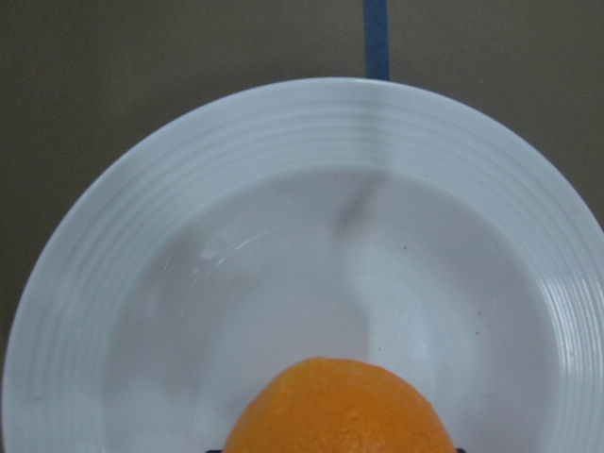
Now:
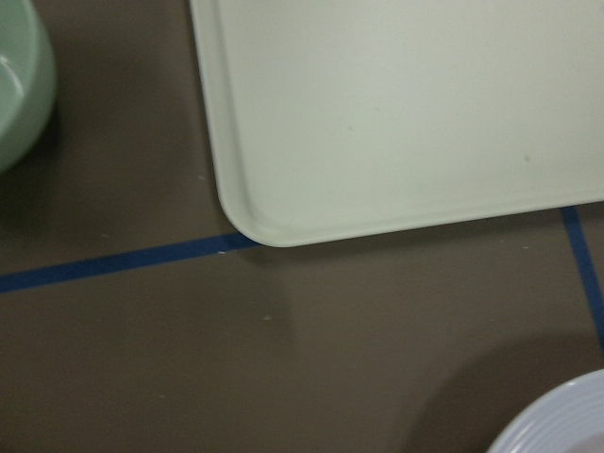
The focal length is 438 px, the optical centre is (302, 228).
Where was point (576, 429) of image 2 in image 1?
[276, 172]
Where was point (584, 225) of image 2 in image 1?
out of view
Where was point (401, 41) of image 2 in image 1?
out of view
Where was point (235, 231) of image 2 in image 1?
out of view
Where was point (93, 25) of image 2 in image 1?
out of view
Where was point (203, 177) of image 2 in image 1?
out of view
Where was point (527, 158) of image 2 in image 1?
out of view
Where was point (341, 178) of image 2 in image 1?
out of view
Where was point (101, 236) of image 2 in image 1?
out of view
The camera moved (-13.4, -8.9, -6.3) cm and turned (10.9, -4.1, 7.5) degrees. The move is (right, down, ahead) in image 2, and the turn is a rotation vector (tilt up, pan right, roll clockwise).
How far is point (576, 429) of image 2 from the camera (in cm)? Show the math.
Match in image 1: (276, 172)
Lens distortion: small
Without the rotation = (276, 172) rotated by (-10.9, 4.1, -7.5) degrees = (306, 257)
Parallax in x = 306 - 576 = -270 px
Pixels from centre = 306 - 302 = 4 px
Depth = (focal length × move right - pixels from centre × move ahead) / parallax = (438 × (-13.4) - 4 × (-6.3)) / (-270) = (-5869.2 - (-25.2)) / (-270) = -5844 / (-270) = 21.6 cm
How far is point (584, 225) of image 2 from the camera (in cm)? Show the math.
Match in image 1: out of view, so can't triangulate
Estimated depth ≈ 25.9 cm
